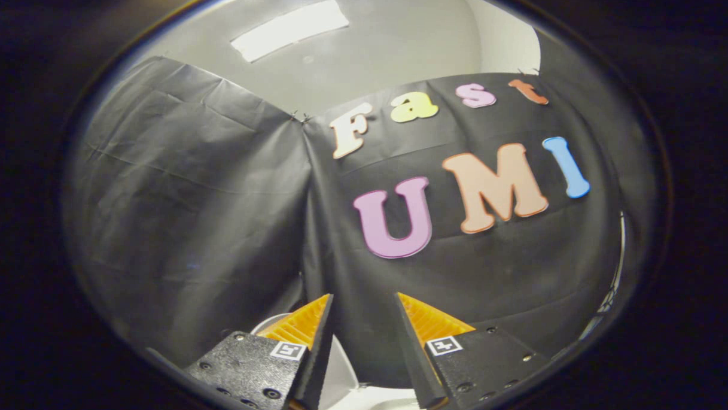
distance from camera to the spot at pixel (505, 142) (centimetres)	55.2
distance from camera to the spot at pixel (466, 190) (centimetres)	55.7
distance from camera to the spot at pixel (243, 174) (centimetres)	67.3
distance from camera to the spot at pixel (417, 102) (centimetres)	76.8
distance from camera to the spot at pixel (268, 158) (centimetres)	80.4
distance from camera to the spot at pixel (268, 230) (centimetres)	62.4
